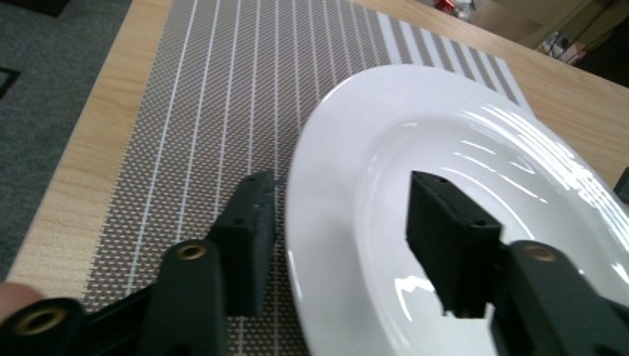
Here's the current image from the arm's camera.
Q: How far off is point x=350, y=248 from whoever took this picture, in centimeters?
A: 9.4 centimeters
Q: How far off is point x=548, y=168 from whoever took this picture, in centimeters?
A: 19.1 centimeters
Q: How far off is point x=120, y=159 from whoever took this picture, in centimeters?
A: 12.9 centimeters
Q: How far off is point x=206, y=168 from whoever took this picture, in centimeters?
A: 14.1 centimeters
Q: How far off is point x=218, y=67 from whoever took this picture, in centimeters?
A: 17.3 centimeters
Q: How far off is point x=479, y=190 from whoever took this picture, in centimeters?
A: 18.5 centimeters
